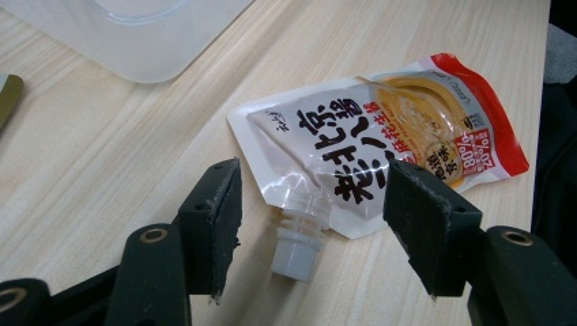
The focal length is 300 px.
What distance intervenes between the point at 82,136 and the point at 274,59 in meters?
0.112

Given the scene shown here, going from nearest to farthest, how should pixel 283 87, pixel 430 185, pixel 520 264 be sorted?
pixel 520 264, pixel 430 185, pixel 283 87

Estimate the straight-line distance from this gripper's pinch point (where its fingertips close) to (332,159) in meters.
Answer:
0.032

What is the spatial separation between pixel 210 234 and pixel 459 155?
0.467ft

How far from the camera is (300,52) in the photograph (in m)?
0.189

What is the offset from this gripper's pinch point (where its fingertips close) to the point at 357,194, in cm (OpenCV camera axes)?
(2.3, 0.8, 2.6)

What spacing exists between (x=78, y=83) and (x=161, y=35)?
0.206ft

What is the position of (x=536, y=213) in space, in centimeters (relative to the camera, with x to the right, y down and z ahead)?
(19.0, 3.9, 22.4)

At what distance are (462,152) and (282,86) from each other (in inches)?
4.21

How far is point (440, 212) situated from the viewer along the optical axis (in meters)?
0.071

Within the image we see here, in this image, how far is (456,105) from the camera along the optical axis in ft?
0.555

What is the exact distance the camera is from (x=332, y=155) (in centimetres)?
14.3

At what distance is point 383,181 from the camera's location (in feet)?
0.468

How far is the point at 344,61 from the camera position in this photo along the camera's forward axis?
194mm

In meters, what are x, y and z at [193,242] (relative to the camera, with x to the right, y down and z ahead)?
(-0.023, 0.019, 0.071)

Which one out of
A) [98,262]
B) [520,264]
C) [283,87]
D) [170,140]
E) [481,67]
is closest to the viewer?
[520,264]

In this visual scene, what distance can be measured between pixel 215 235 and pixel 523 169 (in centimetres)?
18.7

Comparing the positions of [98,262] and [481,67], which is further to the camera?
[481,67]

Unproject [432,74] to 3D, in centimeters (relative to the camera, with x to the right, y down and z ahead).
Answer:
(9.0, -5.6, 18.4)

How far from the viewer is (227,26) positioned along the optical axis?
7.32 inches

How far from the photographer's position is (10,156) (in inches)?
5.16

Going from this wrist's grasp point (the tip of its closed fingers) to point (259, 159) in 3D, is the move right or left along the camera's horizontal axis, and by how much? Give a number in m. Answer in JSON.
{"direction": "left", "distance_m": 0.024}

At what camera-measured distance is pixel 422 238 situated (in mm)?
79

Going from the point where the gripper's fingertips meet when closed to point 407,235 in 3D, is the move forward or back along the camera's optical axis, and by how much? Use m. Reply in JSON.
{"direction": "back", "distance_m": 0.028}

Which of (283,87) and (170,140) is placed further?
(283,87)

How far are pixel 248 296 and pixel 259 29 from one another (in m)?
0.158

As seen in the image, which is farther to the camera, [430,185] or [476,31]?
[476,31]
